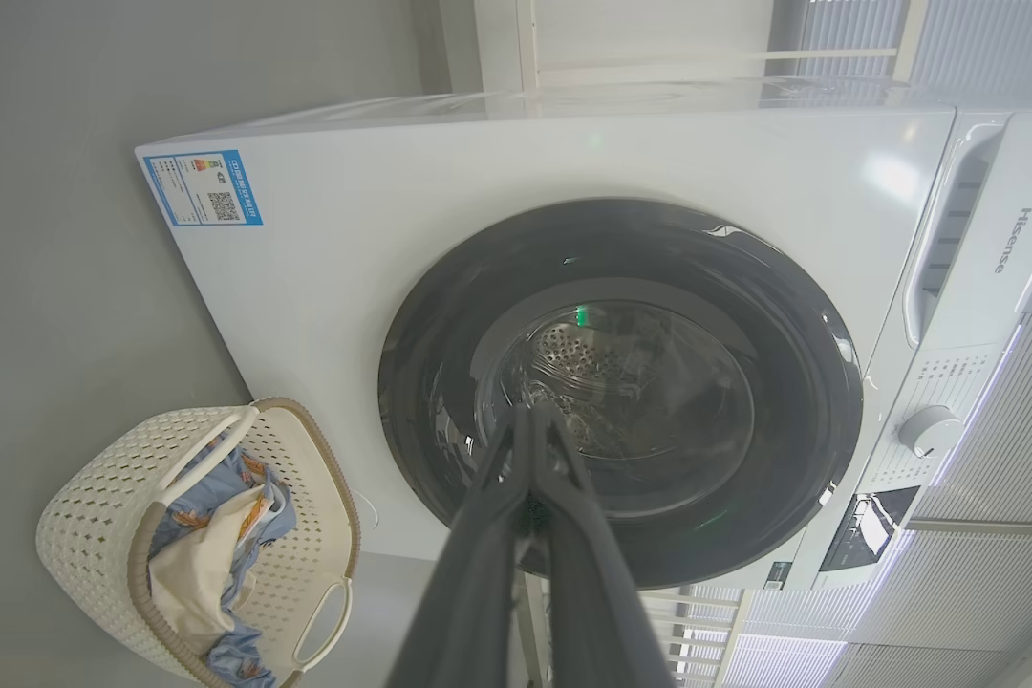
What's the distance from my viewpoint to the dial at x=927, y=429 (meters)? 0.467 meters
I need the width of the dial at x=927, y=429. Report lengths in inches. 2.1 inches
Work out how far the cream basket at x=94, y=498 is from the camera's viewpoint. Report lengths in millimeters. 356 millimeters
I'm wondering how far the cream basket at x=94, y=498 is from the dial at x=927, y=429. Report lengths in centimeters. 75.0 centimeters
